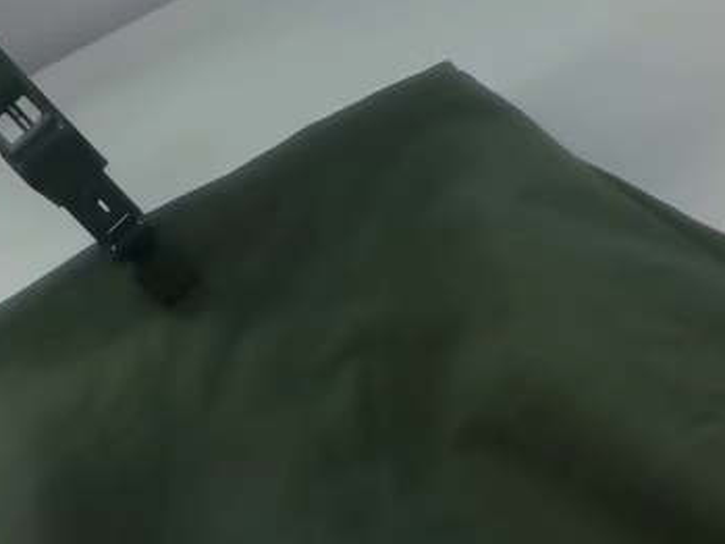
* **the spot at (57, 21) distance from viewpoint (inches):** 31.7
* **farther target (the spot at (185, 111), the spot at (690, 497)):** spot at (185, 111)
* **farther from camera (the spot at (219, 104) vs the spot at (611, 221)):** spot at (219, 104)
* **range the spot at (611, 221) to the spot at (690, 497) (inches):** 5.3
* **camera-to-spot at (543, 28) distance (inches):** 23.6
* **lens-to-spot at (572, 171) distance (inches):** 18.3
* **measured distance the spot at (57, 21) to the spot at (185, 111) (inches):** 7.7
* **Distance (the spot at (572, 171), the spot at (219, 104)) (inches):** 9.7
